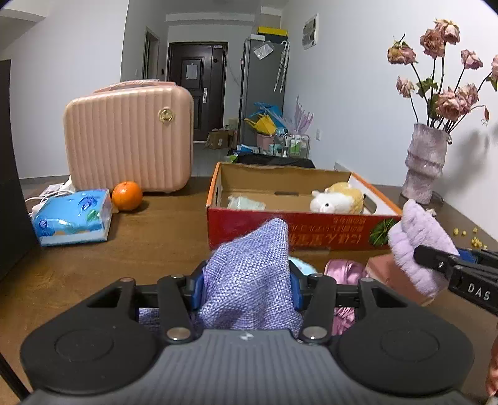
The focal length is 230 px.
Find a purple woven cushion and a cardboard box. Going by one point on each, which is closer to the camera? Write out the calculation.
Purple woven cushion: pixel (246, 274), depth ≈ 11.6 cm
Cardboard box: pixel (284, 187), depth ≈ 53.9 cm
Depths: 11.6 < 53.9
Answer: purple woven cushion
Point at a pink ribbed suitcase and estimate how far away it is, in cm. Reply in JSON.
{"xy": [132, 131], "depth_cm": 41.5}
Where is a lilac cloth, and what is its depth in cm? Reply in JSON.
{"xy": [417, 228], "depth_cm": 19.0}
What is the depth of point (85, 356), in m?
0.040
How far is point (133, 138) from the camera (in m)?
0.421
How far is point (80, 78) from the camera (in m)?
1.867
